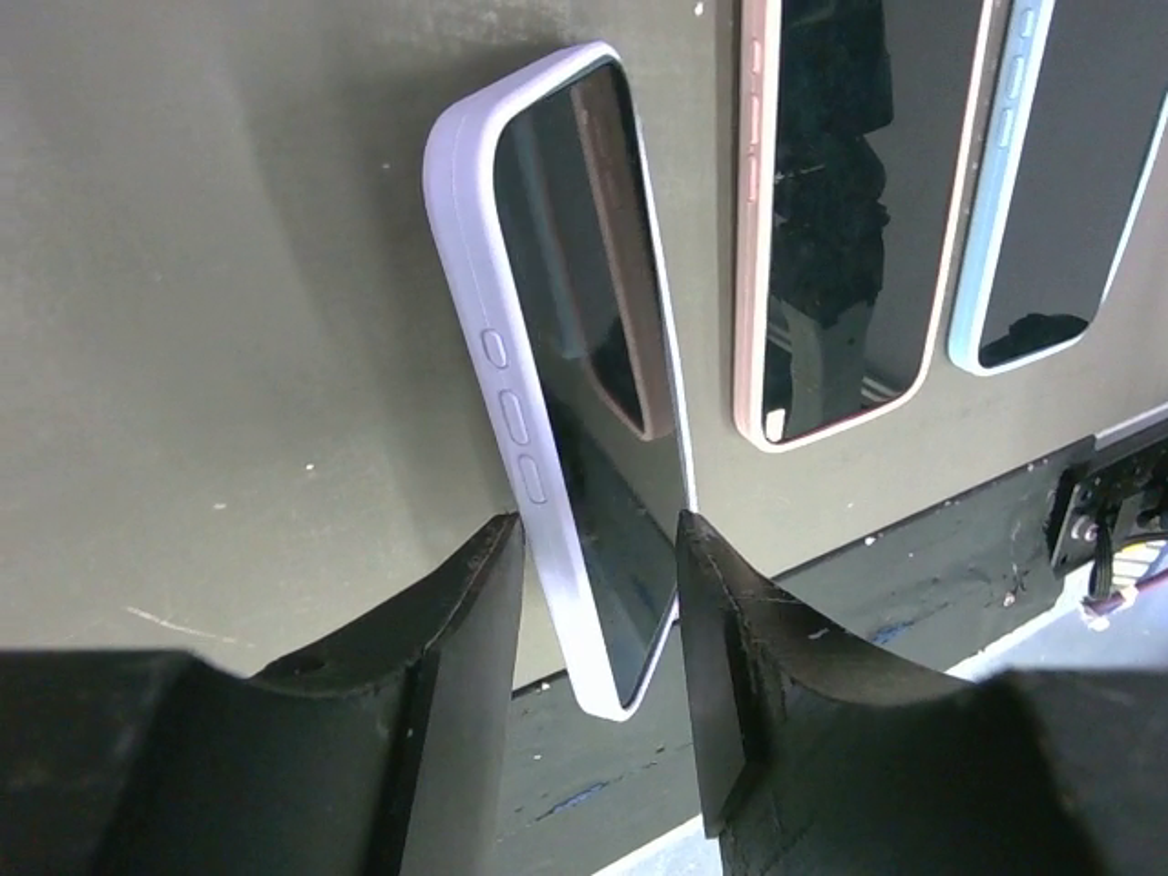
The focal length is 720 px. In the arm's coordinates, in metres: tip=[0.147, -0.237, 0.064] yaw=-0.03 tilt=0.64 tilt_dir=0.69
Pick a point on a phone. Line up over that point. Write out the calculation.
Phone: pixel (533, 174)
Spot straight below the gripper: (590, 523)
Offset right in the image ≈ -0.004 m
Offset up in the image ≈ 0.070 m
Image right, in the arm's axes = (cos(yaw), sin(yaw)) = (cos(-0.03), sin(-0.03)) = (1.000, -0.030)
Image up, in the arm's axes = (-sin(yaw), cos(yaw)) = (0.030, 1.000)
Move = offset right × image right + offset up × image up = -0.004 × (1.000, -0.030) + 0.070 × (0.030, 1.000) = (-0.002, 0.070) m
Goal = tip + move = (0.147, -0.237) + (-0.002, 0.070) = (0.145, -0.167) m
Length of the move = √((-0.002)² + 0.070²) = 0.070 m
Lined up to begin with (within 0.02 m)? 0.070 ≥ 0.02, so no
